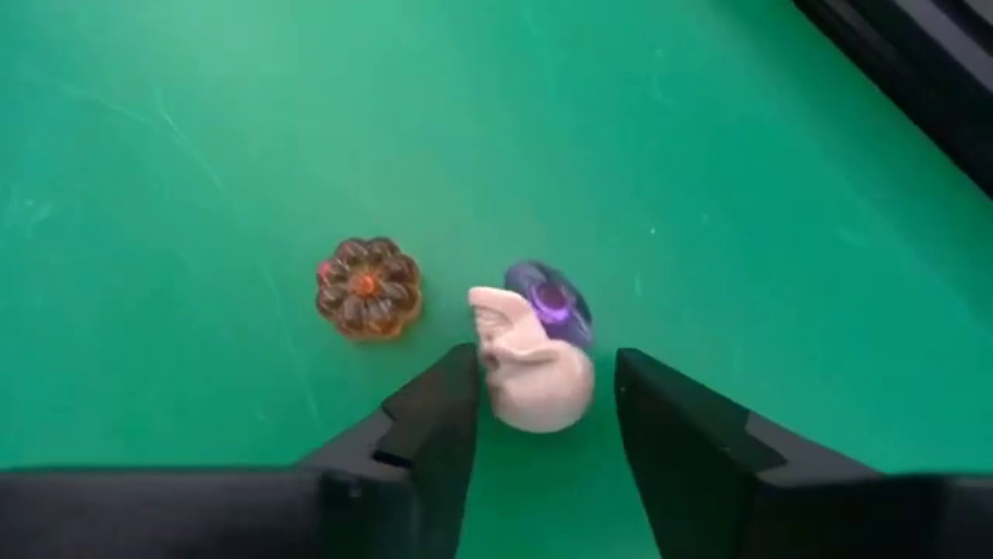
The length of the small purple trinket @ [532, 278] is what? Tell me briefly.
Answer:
Roughly 2.5 centimetres at its longest.
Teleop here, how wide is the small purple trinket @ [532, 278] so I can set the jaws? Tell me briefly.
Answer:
1.1 centimetres wide.
